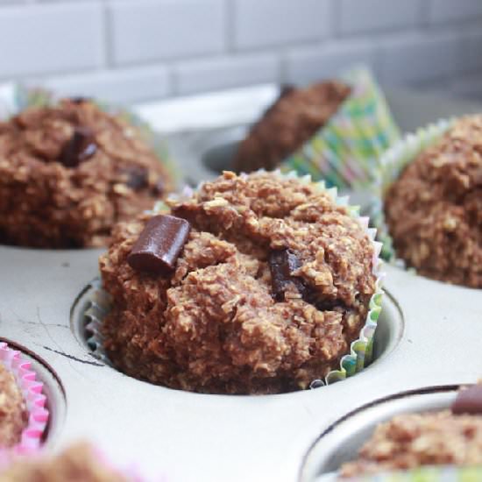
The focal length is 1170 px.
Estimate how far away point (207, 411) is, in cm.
23.5
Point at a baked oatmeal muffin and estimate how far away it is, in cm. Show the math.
Location: (237, 287)
Opposite edges: (105, 319), (371, 258)
Size in pixels = √((371 - 105)² + (319 - 258)²) = 273 px
Actual size ≈ 5.9 cm
Depth = focal length × actual size / size in pixels = 1170 × 5.9 / 273 = 25.3 cm
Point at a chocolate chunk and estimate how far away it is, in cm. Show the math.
Location: (159, 244)
Opposite edges: (137, 270), (181, 219)
Size in pixels = √((181 - 137)² + (270 - 219)²) = 67 px
Actual size ≈ 1.5 cm
Depth = focal length × actual size / size in pixels = 1170 × 1.5 / 67 = 26.2 cm
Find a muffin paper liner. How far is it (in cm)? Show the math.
Location: (357, 346)
Opposite edges: (86, 307), (380, 291)
Size in pixels = √((380 - 86)² + (307 - 291)²) = 294 px
Actual size ≈ 6.6 cm
Depth = focal length × actual size / size in pixels = 1170 × 6.6 / 294 = 26.3 cm
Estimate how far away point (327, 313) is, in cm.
25.2
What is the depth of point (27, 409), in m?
0.23
